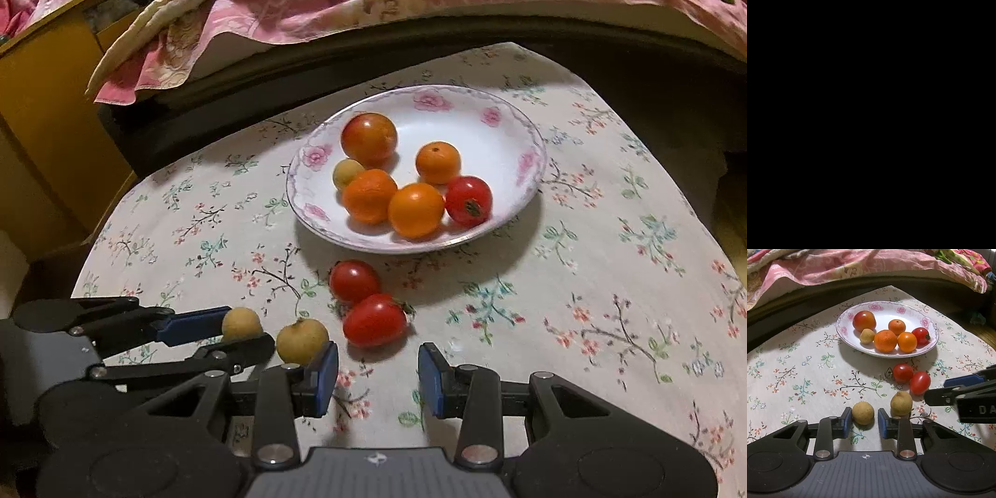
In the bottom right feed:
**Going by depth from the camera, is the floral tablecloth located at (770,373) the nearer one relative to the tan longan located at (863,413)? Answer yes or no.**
No

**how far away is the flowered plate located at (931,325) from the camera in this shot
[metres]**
0.246m

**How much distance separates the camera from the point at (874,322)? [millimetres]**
246mm

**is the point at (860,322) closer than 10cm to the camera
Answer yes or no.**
No

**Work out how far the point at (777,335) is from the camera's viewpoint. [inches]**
10.1in

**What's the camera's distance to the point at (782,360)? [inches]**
8.7in

